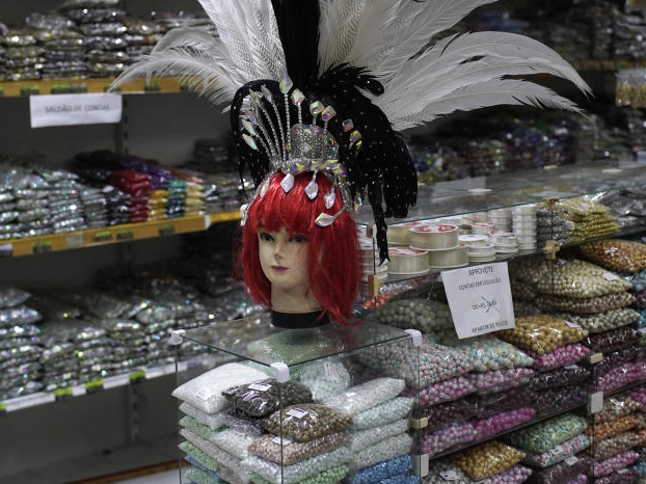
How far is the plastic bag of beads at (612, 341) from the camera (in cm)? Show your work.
Endpoints: (588, 346), (639, 333)
Physical span: about 17.7 cm
Span in pixels = sqrt((639 - 588)^2 + (346 - 333)^2) = 53 px
Focal length: about 930 px
Distance = focal length * physical span / span in pixels = 930 * 17.7 / 53 = 310.6 cm
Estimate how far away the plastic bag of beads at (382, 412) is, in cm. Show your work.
Endpoints: (352, 425), (413, 402)
Physical span: about 16.4 cm
Span in pixels = sqrt((413 - 352)^2 + (425 - 402)^2) = 65 px
Distance = focal length * physical span / span in pixels = 930 * 16.4 / 65 = 234.6 cm
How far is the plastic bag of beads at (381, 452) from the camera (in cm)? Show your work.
Endpoints: (349, 464), (412, 443)
Physical span: about 16.7 cm
Span in pixels = sqrt((412 - 349)^2 + (464 - 443)^2) = 66 px
Distance = focal length * physical span / span in pixels = 930 * 16.7 / 66 = 235.3 cm
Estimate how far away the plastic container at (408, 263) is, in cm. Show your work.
Endpoints: (388, 261), (429, 261)
Physical span: about 11.5 cm
Span in pixels = 429 - 388 = 41 px
Distance = focal length * physical span / span in pixels = 930 * 11.5 / 41 = 260.9 cm
